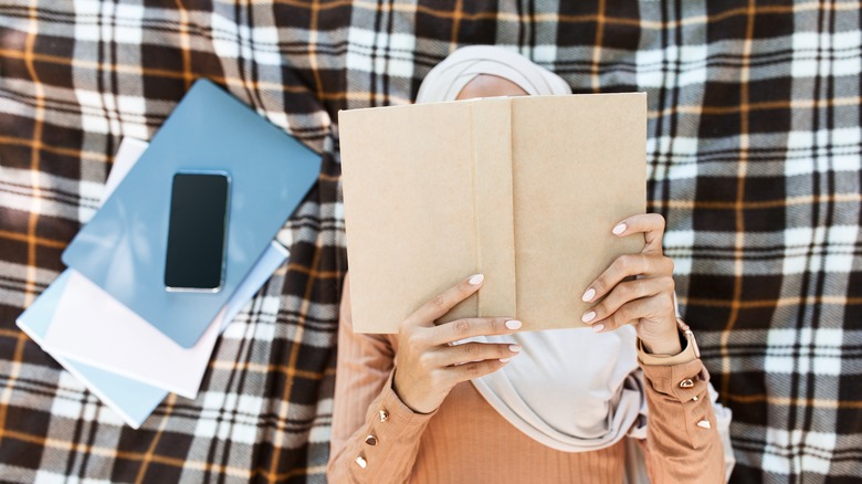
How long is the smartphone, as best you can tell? It measures roughly 15.7 cm.
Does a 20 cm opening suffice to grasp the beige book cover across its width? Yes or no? No.
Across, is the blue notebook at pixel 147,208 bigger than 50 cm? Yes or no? No.
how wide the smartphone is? I'd estimate 7.6 cm.
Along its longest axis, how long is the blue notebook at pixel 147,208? around 30.9 cm
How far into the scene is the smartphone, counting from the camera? 124.6 cm.
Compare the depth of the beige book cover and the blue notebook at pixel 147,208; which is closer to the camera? The beige book cover is nearer the lens.
